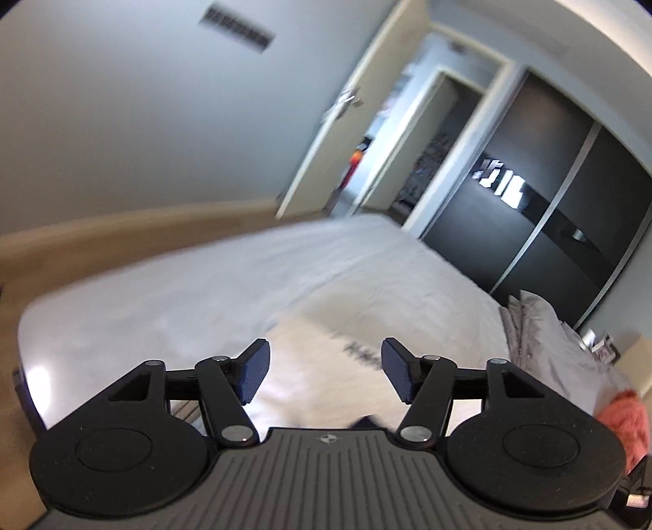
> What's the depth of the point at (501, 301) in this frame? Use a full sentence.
Seen from the camera, the point at (501, 301) lies at a depth of 237.2 centimetres.
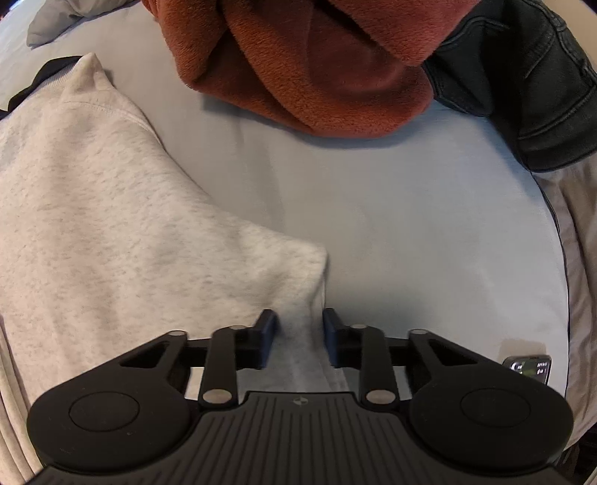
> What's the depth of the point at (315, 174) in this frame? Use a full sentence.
Seen from the camera, the point at (315, 174) lies at a depth of 17.4 centimetres.
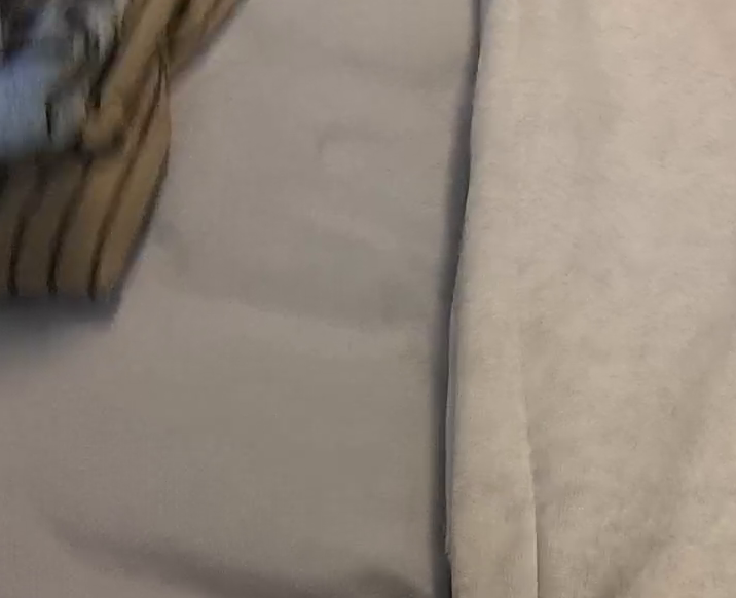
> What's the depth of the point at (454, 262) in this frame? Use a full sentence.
Seen from the camera, the point at (454, 262) lies at a depth of 24.5 centimetres.
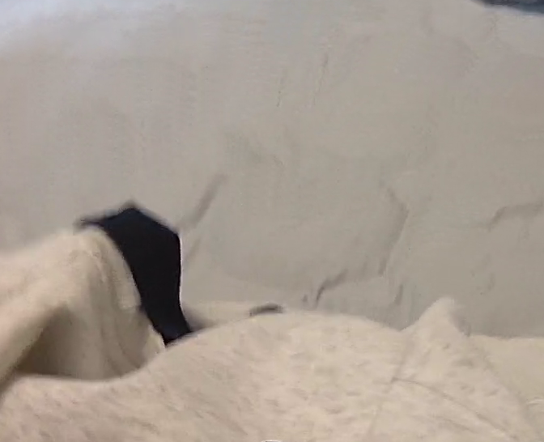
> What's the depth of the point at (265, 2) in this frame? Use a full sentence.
Seen from the camera, the point at (265, 2) lies at a depth of 66.3 centimetres.
